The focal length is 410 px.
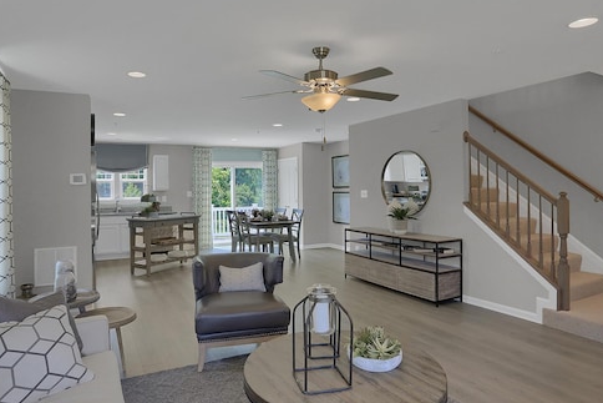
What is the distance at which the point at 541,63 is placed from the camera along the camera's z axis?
3511 millimetres

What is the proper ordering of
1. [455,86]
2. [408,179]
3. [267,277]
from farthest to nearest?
[408,179]
[455,86]
[267,277]

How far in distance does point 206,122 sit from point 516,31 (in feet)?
14.7

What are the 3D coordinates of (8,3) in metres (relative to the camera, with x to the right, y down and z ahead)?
(-1.65, -1.11, 2.17)

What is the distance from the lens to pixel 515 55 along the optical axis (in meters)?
3.31

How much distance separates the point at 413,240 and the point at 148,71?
3555 mm

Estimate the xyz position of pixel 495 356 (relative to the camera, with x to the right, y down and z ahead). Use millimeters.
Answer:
(1551, 1240, 3383)

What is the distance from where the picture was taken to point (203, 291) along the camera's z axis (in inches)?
135

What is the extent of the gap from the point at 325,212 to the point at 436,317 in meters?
5.21

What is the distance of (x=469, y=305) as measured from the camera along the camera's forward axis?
4.86 meters

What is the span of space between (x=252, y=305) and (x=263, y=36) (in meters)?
1.96

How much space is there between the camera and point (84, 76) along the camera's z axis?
3.63 metres

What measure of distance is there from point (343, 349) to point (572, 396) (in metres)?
1.64

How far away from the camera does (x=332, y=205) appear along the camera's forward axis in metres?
9.34

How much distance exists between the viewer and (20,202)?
13.7ft

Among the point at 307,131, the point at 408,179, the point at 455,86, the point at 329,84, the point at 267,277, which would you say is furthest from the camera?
the point at 307,131

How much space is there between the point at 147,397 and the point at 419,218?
406 cm

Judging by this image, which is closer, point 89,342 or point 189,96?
point 89,342

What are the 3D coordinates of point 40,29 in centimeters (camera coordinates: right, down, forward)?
(-171, -112, 254)

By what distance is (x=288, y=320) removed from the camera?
317 cm

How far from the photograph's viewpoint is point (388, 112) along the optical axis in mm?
5731

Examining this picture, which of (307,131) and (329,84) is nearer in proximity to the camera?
(329,84)

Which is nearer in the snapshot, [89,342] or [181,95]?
[89,342]
